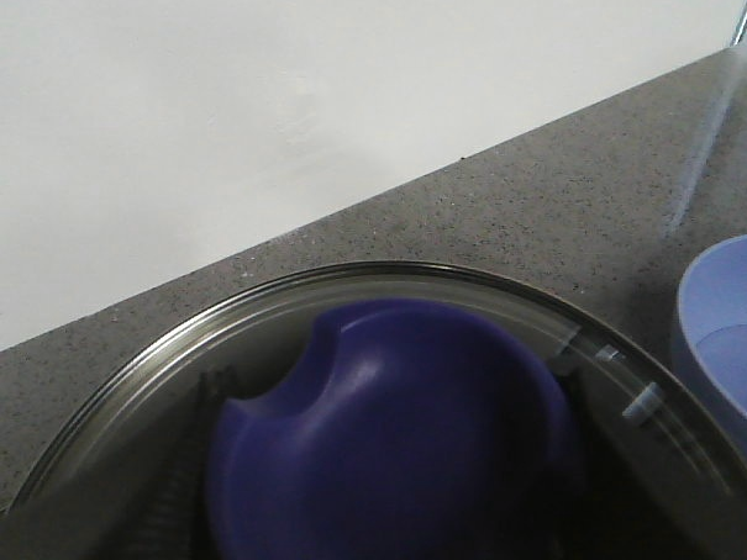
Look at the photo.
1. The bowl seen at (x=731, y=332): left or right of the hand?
right
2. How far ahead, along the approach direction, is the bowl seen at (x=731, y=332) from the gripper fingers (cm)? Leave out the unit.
20.4
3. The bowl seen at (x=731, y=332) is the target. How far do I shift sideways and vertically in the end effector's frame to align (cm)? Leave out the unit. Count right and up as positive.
(19.1, -9.7)
